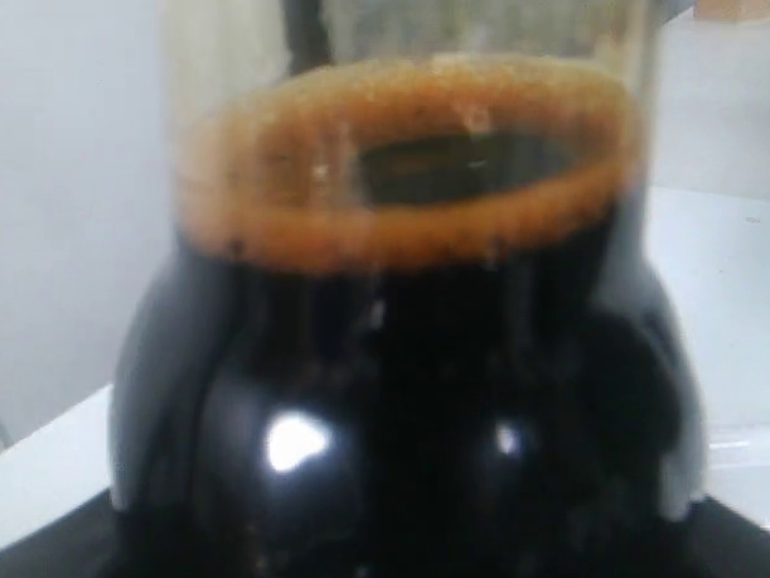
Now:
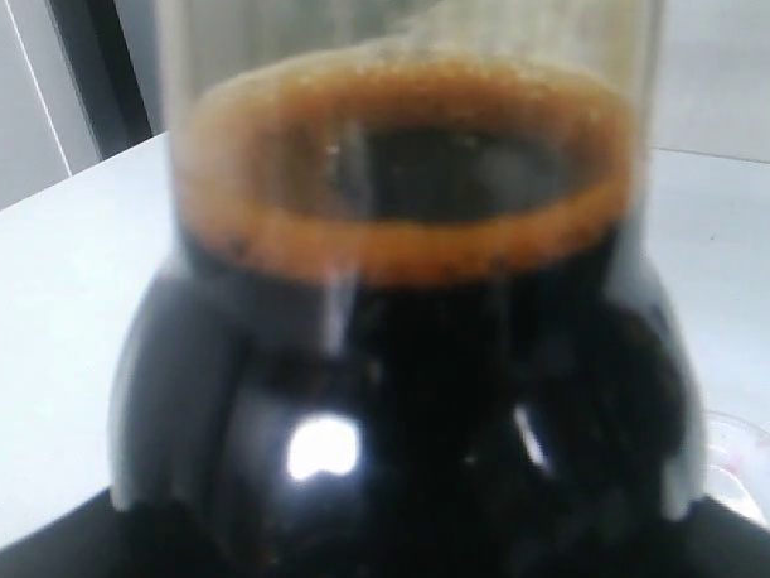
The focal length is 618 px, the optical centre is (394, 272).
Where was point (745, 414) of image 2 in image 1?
out of view
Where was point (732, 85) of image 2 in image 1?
out of view
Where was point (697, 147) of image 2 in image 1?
out of view
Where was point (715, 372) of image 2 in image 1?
out of view
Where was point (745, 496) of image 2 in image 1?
out of view
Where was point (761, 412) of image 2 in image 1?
out of view
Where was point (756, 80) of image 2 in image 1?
out of view
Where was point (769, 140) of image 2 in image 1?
out of view
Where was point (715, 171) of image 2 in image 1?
out of view
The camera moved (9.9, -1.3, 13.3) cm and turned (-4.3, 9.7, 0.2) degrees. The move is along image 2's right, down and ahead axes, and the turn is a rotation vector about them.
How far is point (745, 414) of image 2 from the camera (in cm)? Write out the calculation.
In image 1: out of view, so can't triangulate
Depth ≈ 28.0 cm
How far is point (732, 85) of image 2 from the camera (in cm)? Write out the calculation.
In image 1: out of view, so can't triangulate
Depth ≈ 47.9 cm
